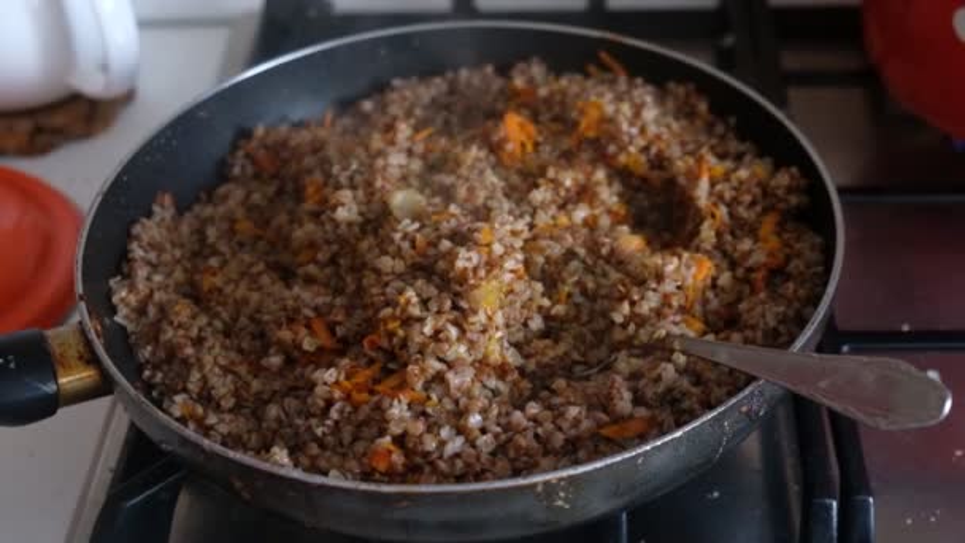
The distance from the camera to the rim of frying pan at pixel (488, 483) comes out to 56 cm.
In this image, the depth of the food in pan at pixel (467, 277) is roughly 64 cm.
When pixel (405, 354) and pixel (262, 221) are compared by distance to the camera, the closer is pixel (405, 354).
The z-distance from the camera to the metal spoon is 59 cm.
